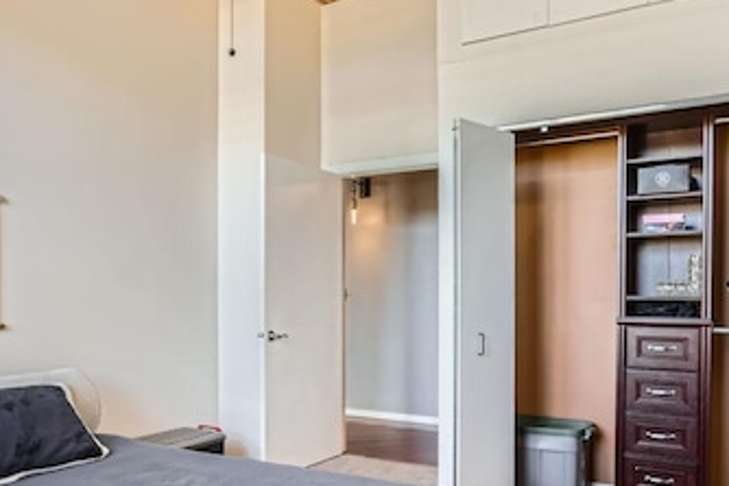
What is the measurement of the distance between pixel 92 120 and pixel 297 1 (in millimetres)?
2037

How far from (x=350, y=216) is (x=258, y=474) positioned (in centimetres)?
432

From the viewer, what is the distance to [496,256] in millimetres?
3817

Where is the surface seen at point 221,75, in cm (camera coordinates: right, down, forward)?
(-104, -119, 465)

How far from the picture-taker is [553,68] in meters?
3.91

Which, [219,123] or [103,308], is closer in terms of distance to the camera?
[103,308]

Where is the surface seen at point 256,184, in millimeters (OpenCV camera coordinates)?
(-757, -398, 4439)

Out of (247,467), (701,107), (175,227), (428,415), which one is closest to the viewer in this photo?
(247,467)

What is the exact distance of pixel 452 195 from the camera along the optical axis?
12.3 ft

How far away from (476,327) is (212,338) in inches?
74.4

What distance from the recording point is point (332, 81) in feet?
17.0

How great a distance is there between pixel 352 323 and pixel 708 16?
423 cm

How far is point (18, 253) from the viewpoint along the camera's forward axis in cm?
318

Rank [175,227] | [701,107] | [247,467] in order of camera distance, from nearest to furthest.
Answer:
[247,467] → [701,107] → [175,227]

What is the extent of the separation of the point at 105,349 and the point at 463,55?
2.83 meters

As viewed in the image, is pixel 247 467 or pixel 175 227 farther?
pixel 175 227

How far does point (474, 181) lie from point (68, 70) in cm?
231

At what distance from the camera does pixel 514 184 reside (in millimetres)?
4085

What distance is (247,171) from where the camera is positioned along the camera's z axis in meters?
4.49

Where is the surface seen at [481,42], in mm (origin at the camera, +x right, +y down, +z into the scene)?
(709, -1233, 4127)

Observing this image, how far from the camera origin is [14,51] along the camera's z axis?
3.23 metres

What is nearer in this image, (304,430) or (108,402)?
(108,402)

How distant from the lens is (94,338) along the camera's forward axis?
140 inches
